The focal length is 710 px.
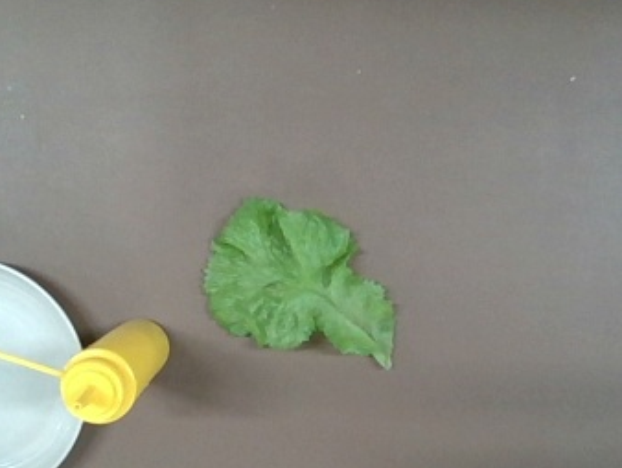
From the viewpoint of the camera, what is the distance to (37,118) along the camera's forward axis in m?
0.561

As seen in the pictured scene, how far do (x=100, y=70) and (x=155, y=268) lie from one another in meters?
0.160

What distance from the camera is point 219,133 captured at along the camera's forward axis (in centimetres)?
56.6

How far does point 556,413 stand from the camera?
0.578 m

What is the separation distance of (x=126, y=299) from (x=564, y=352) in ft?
1.167

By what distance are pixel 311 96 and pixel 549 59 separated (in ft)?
0.610

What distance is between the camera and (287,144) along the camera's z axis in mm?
568

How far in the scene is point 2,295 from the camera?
55.3 centimetres

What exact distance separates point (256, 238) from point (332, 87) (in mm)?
132

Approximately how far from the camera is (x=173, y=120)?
0.565 meters

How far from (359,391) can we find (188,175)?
0.221 meters

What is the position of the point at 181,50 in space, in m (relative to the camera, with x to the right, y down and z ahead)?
(-0.102, -0.142, 0.564)

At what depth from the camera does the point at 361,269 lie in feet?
1.877

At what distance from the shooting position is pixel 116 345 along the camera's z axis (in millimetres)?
459

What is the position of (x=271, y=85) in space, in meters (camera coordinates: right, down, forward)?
(-0.032, -0.115, 0.567)

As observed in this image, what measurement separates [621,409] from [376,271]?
23.0cm

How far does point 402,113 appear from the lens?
0.570 m

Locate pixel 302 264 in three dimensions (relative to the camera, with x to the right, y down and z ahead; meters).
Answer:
(-0.007, 0.024, 0.553)
